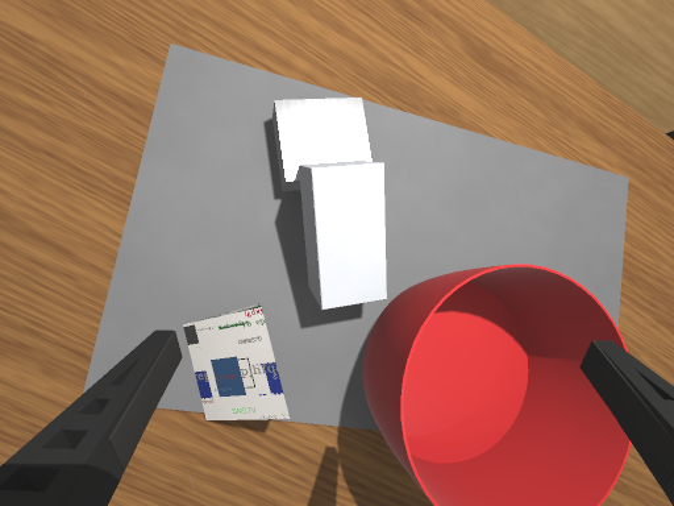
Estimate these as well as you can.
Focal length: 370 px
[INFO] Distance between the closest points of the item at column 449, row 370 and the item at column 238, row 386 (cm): 5.2
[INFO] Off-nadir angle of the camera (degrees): 14
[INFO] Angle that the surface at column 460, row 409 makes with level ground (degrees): 0
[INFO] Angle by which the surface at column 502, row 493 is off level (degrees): 87
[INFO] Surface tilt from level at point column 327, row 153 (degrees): 0
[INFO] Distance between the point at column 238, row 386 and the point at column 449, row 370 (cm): 15.3
